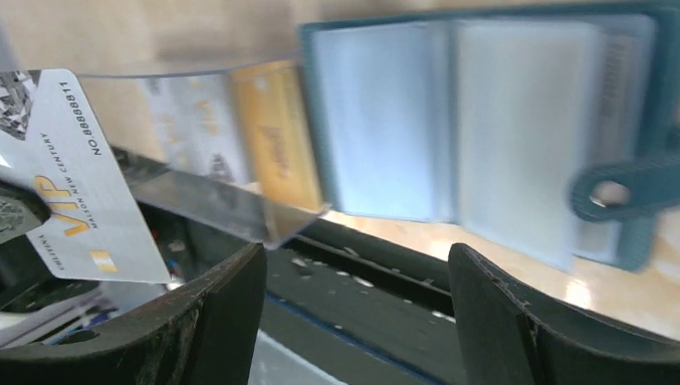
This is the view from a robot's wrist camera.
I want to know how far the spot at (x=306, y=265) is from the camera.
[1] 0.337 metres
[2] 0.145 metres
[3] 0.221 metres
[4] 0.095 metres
1
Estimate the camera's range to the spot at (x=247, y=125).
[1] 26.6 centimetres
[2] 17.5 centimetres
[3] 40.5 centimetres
1
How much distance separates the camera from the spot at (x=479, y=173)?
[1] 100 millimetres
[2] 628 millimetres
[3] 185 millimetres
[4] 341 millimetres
3
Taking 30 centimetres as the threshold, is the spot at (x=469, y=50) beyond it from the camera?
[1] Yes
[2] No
2
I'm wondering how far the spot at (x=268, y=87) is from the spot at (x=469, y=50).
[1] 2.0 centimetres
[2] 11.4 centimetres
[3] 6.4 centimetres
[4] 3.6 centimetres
2
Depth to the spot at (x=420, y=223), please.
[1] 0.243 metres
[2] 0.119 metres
1
